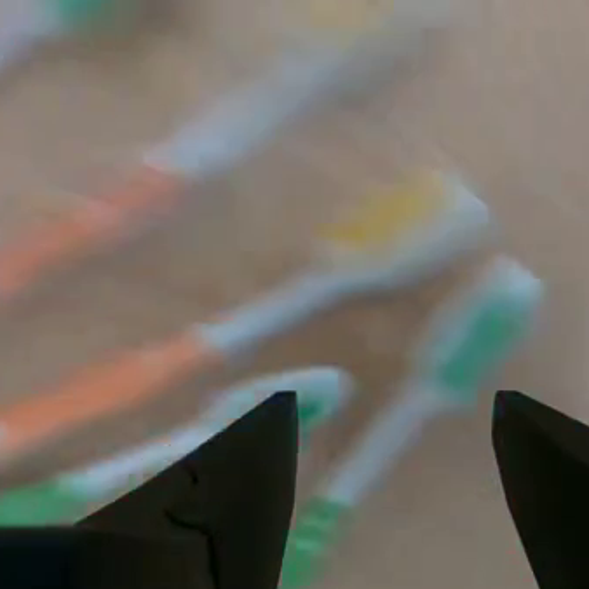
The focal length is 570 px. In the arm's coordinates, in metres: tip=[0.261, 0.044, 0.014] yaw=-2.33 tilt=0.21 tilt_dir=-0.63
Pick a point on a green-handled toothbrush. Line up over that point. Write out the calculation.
Green-handled toothbrush: pixel (480, 330)
Spot straight below the gripper: (389, 381)
Error right in the picture ~ 0.021 m
Error up in the picture ~ 0.013 m
Picture right, in the arm's axes = (cos(yaw), sin(yaw)) = (cos(-2.33), sin(-2.33)) = (-0.688, -0.725)
Picture up, in the arm's axes = (-sin(yaw), cos(yaw)) = (0.725, -0.688)
Move = error right * picture right + error up * picture up = 0.021 * (-0.688, -0.725) + 0.013 * (0.725, -0.688) = (-0.005, -0.024) m
Goal = tip + move = (0.261, 0.044) + (-0.005, -0.024) = (0.256, 0.020) m
Distance to move = sqrt((-0.005)**2 + (-0.024)**2) = 0.025 m
Lined up before moving (within 0.02 m)? 0.025 >= 0.02, so no
